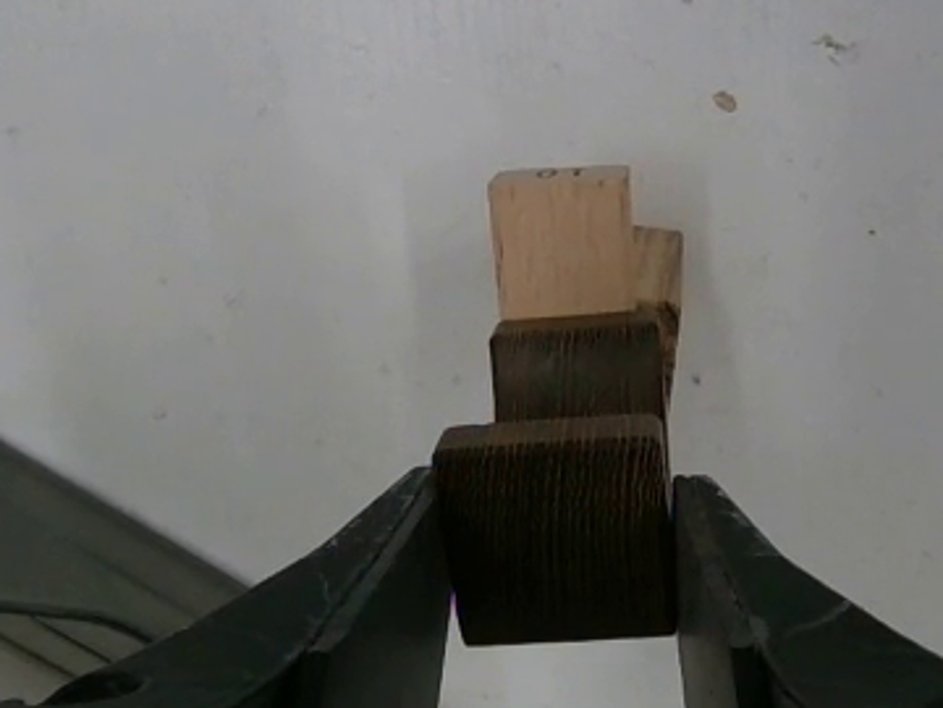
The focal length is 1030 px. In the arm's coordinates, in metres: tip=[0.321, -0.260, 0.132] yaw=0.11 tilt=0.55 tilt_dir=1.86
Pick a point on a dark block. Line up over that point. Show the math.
Dark block: at (554, 507)
Spot straight below the gripper: (559, 495)
Offset right in the picture ≈ 0.002 m
Offset up in the picture ≈ 0.006 m
Picture right, in the arm's axes = (cos(yaw), sin(yaw)) = (cos(0.11), sin(0.11)) = (0.994, 0.110)
Picture up, in the arm's axes = (-sin(yaw), cos(yaw)) = (-0.110, 0.994)
Move = offset right × picture right + offset up × picture up = 0.002 × (0.994, 0.110) + 0.006 × (-0.110, 0.994) = (0.001, 0.006) m
Goal = tip + move = (0.321, -0.260) + (0.001, 0.006) = (0.322, -0.254) m
Length of the move = √(0.001² + 0.006²) = 0.006 m
Already lined up (within 0.02 m)? 0.006 < 0.02, so yes
